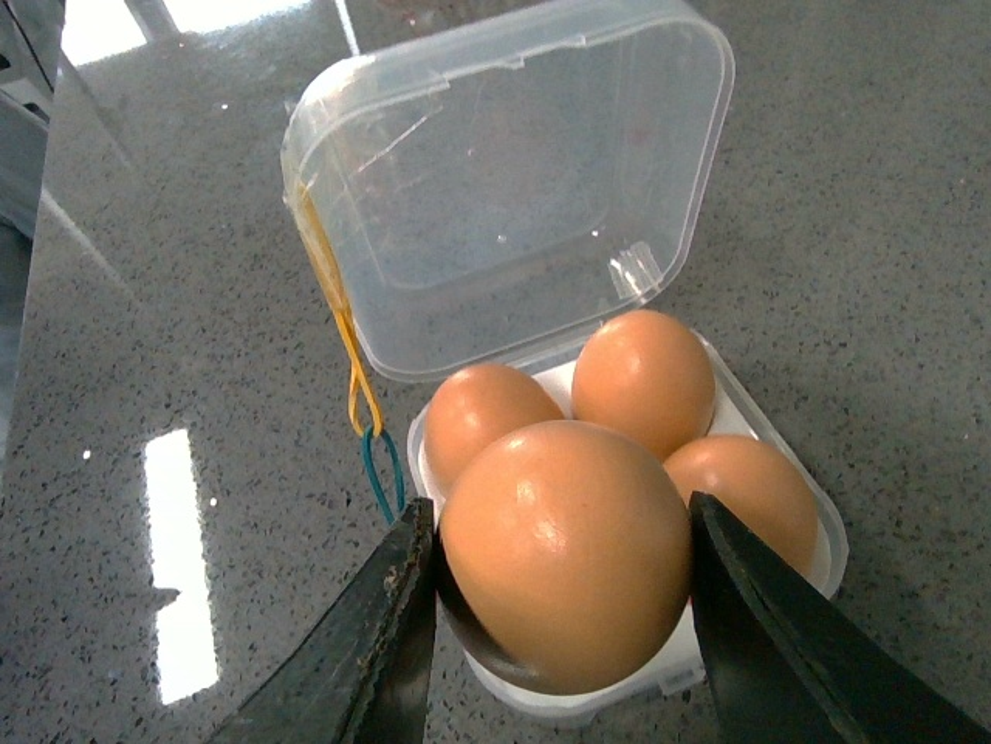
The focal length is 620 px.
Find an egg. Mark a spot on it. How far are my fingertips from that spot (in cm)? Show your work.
Where the fingertips would meet: at (545, 518), depth ~ 10.0 cm
Egg: at (565, 535), depth ~ 8.3 cm
Ahead = object depth - fingertip depth = 8.3 - 10.0 = -1.7 cm
Right of the fingertips ~ 0.1 cm
Down from the fingertips ~ -0.2 cm
Total distance = sqrt(ahead**2 + right**2 + down**2) = sqrt((-1.7)**2 + 0.1**2 + (-0.2)**2) = 1.7 cm
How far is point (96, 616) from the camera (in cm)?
20.5
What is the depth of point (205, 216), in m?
0.345
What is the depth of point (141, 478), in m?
0.238
